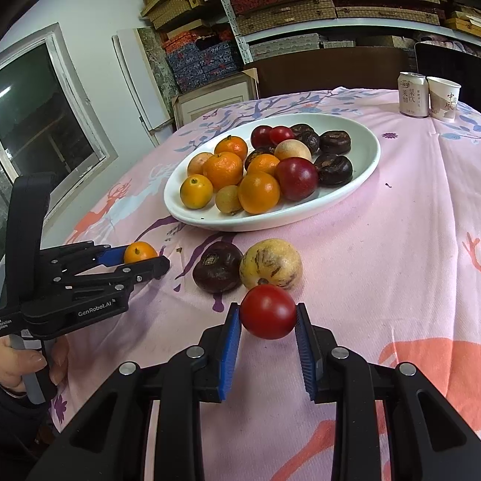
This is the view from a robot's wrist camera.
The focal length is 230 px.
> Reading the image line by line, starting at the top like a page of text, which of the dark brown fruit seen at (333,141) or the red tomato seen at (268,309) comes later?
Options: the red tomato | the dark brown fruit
the red tomato
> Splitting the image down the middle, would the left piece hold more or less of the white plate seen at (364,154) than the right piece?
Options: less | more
less
